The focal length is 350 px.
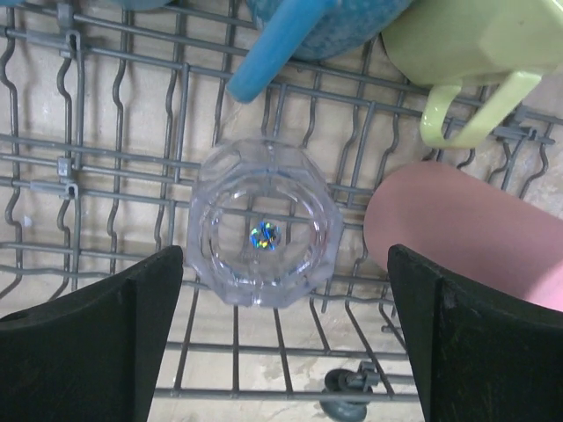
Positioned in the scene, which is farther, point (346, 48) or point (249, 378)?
point (249, 378)

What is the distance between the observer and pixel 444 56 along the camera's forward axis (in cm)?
16.9

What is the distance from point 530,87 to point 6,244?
31.4cm

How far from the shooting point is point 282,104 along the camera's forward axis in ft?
0.716

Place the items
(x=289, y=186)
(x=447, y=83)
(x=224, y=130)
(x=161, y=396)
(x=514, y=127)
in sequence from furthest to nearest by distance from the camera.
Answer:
(x=514, y=127) → (x=224, y=130) → (x=447, y=83) → (x=161, y=396) → (x=289, y=186)

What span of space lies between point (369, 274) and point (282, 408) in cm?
14.9

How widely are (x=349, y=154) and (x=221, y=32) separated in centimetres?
11.2

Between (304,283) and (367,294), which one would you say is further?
(367,294)

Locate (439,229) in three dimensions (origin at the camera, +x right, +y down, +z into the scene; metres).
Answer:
(0.077, 0.007, 0.174)

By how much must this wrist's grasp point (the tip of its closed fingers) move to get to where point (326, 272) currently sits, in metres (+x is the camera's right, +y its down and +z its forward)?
(0.018, 0.009, 0.002)

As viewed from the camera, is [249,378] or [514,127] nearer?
[514,127]

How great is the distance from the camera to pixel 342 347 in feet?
0.965

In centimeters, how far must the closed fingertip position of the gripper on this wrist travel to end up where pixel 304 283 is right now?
1.7

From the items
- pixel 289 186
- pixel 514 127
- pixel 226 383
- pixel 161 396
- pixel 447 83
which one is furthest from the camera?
pixel 226 383

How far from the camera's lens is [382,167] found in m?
0.243

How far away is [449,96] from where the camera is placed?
0.665ft

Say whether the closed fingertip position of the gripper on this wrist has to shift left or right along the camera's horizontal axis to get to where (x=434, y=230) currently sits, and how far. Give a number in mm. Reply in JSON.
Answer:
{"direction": "right", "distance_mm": 76}

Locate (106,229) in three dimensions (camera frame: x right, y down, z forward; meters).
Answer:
(-0.123, 0.009, 0.232)

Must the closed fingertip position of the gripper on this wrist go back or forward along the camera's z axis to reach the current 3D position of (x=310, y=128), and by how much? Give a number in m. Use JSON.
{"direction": "forward", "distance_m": 0.072}

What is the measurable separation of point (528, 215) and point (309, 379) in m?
0.226

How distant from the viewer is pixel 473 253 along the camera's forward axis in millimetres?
148

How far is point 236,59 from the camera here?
209 millimetres

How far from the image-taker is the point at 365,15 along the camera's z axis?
0.132m

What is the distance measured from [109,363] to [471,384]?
0.091 m

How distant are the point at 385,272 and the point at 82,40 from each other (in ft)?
0.834

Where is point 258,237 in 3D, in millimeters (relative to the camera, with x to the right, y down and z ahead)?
(-12, 9, 146)

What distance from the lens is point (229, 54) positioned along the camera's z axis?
0.207 meters
